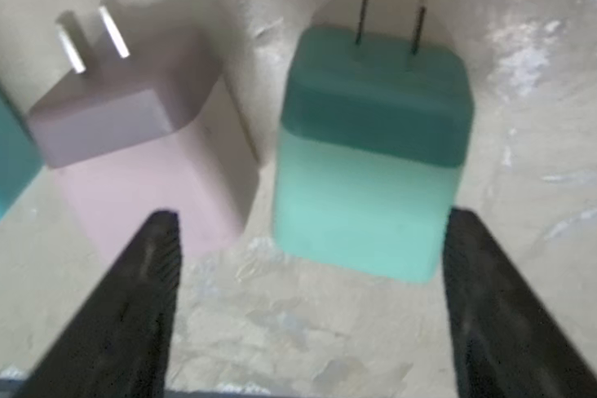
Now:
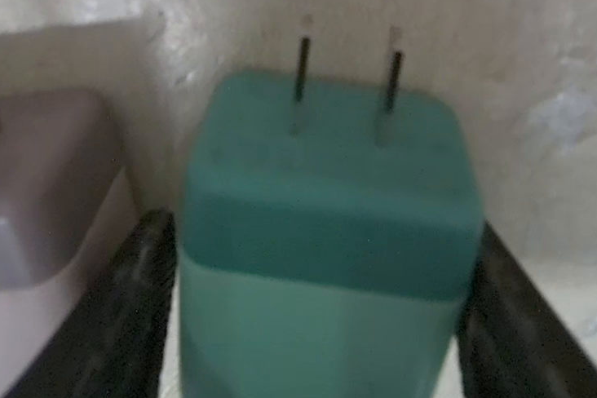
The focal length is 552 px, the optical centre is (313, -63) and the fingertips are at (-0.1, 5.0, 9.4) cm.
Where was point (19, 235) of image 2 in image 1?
[160, 98]
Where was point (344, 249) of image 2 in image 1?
[387, 128]
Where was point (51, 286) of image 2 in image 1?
[180, 139]
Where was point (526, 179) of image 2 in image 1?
[499, 114]
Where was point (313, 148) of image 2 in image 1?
[368, 68]
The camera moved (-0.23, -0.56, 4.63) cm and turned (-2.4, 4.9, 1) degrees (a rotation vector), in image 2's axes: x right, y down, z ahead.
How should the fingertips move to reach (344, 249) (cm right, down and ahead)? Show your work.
Match in image 1: (387, 128)
Lens distortion: small
Corrected for the turn = (387, 128) rotated by (2.4, -4.9, -1) degrees = (342, 100)
Disparity in y = 100 - 249 = -149 px
Pixels from centre = 100 - (-63) = 163 px
Depth = (focal length * move down - pixels from centre * move ahead) / disparity = (552 * (-0.56) - 163 * 4.63) / (-149) = (-309.12 - 754.69) / (-149) = -1063.81 / (-149) = 7.1 cm
Right of the camera ≈ 0.4 cm
Down from the camera ≈ 3.8 cm
From the fingertips = (right, down, depth) - fingertips = (0.4, 3.8, 7.1) - (-0.1, 5.0, 9.4) = (0.5, -1.2, -2.3) cm
Between the fingers? no
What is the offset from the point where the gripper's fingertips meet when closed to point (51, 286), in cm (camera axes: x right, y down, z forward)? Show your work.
Match in image 1: (180, 139)
Lens distortion: small
Corrected for the turn = (180, 139) rotated by (2.4, -4.9, -1) degrees = (135, 120)
Disparity in y = 120 - 286 = -166 px
Pixels from centre = 120 - (-63) = 183 px
Depth = (focal length * move down - pixels from centre * move ahead) / disparity = (552 * (-0.56) - 183 * 4.63) / (-166) = (-309.12 - 847.29) / (-166) = -1156.41 / (-166) = 7.0 cm
Right of the camera ≈ -3.3 cm
Down from the camera ≈ 4.1 cm
From the fingertips = (right, down, depth) - fingertips = (-3.3, 4.1, 7.0) - (-0.1, 5.0, 9.4) = (-3.2, -0.9, -2.4) cm
Between the fingers? no
